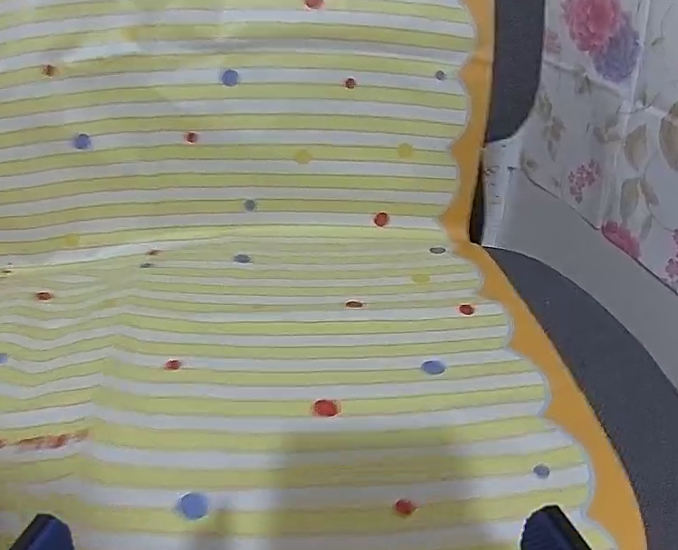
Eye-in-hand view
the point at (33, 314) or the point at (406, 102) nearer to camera the point at (33, 314)
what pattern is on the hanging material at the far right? pink and purple flowers with leaves
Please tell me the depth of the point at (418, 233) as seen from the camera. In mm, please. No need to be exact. approx. 527 millimetres
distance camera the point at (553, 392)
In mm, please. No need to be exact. approx. 320 millimetres
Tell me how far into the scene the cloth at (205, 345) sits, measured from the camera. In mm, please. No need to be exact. approx. 352 millimetres
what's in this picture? A creased yellow-and-white sheet with colored dots and a scalloped orange border covers a surface, with a floral sheet at the right and dark gripper tips at the bottom corners.
